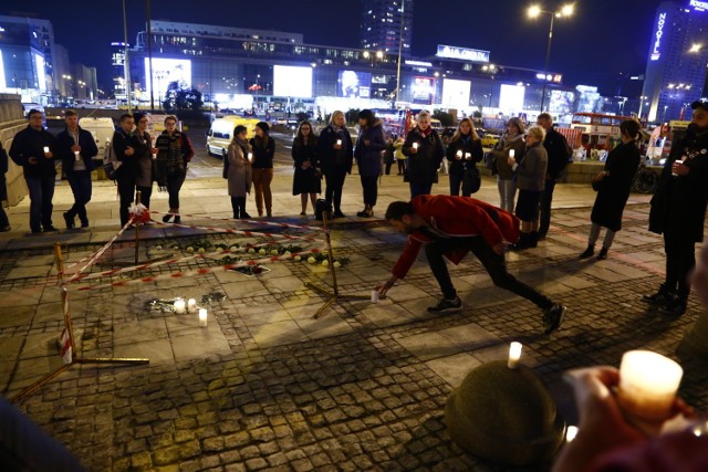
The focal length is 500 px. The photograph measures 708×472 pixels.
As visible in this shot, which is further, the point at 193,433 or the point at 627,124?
the point at 627,124

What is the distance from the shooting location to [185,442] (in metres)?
3.45

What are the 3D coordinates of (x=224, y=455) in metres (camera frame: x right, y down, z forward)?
(-0.86, 1.45, 3.32)

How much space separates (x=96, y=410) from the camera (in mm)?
3803

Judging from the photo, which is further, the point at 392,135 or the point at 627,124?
the point at 392,135

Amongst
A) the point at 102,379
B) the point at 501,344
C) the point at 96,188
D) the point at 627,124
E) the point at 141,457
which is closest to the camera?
the point at 141,457

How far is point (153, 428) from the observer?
142 inches

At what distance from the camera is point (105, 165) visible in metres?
8.60

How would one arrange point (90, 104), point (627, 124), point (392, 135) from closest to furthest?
point (627, 124), point (392, 135), point (90, 104)

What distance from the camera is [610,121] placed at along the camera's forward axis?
3434 cm

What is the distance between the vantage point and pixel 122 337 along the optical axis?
504cm

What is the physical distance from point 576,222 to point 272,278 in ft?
24.5

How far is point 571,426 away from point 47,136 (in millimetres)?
8918

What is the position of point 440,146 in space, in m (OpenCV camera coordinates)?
(1.66, -1.71, 9.64)

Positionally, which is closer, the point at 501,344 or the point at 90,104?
the point at 501,344

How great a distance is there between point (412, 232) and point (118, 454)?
307 centimetres

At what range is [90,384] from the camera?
4.18 meters

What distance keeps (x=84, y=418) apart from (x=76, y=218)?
7787mm

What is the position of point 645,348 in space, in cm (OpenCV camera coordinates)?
(294, 114, 509)

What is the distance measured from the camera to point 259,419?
373 centimetres

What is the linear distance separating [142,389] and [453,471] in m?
2.52

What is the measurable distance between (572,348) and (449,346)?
1.24m

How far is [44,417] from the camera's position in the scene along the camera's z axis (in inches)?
145
